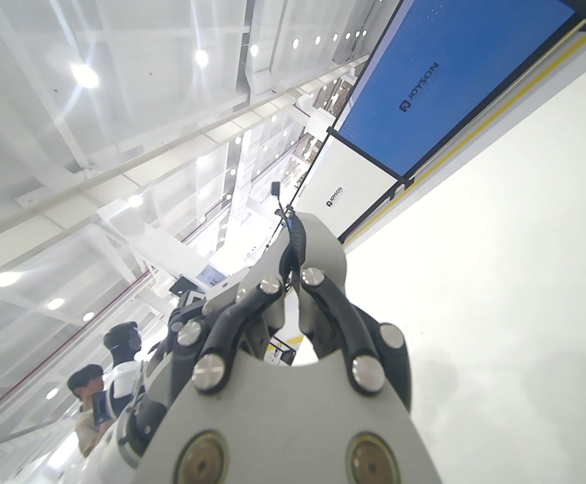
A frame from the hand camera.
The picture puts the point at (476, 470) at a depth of 0.13 m.
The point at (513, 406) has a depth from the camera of 0.14 m.
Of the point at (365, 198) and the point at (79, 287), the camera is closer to the point at (365, 198).
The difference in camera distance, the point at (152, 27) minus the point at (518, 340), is 5.86 m.
